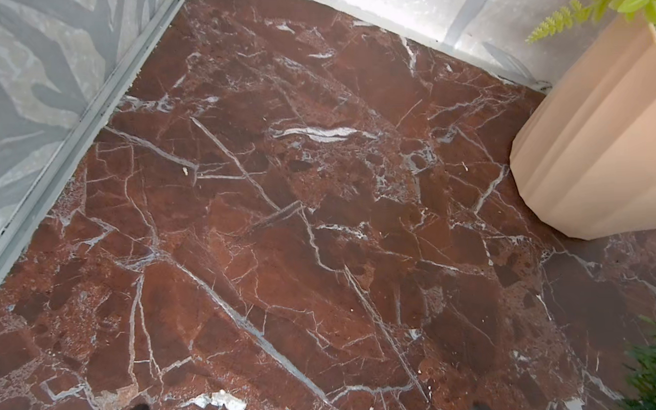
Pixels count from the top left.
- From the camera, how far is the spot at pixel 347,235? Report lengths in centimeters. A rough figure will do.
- 36cm
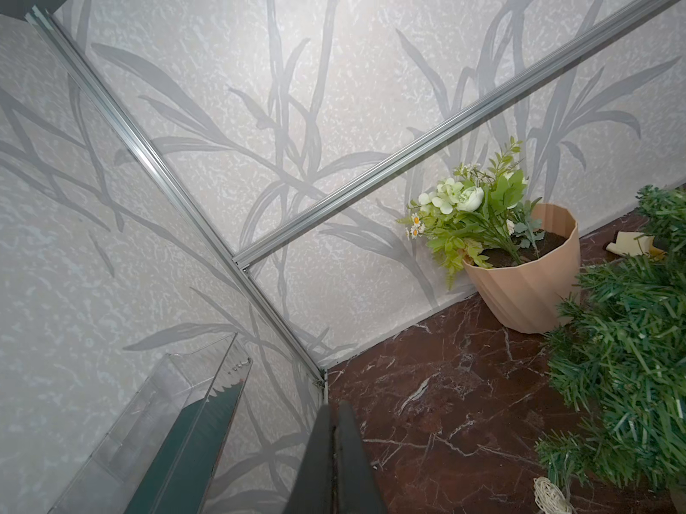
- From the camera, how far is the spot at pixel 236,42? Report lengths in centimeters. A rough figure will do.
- 55cm
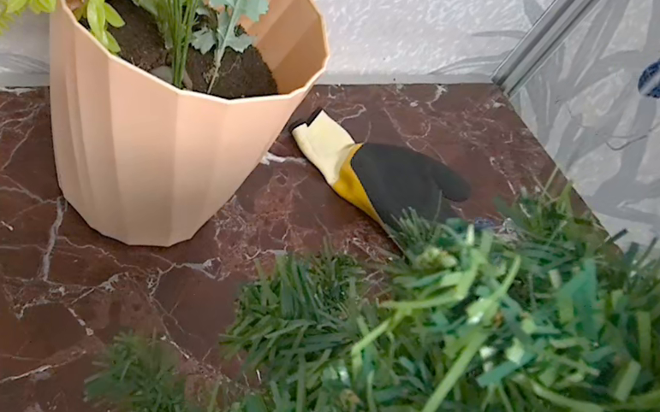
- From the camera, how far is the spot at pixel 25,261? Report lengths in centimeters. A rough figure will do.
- 41cm
